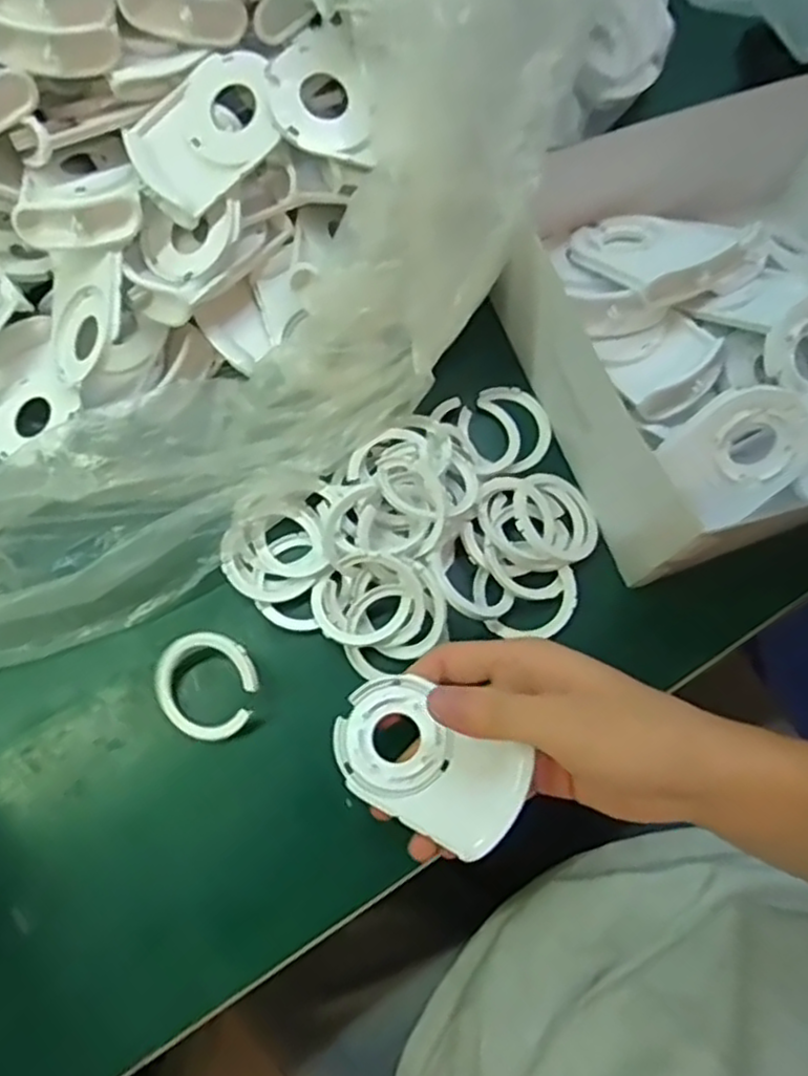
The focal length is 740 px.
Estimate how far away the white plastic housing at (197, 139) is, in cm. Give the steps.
Opposite edges: (140, 178), (266, 60)
Actual size ≈ 8.4 cm
Size in pixels = √((266 - 140)² + (178 - 60)²) = 173 px
Distance = focal length × actual size / size in pixels = 740 × 8.4 / 173 = 35.9 cm
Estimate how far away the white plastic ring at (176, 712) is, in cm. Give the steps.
Opposite edges: (206, 631), (206, 742)
Actual size ≈ 5.3 cm
Size in pixels = 742 - 631 = 111 px
Distance = focal length × actual size / size in pixels = 740 × 5.3 / 111 = 35.3 cm
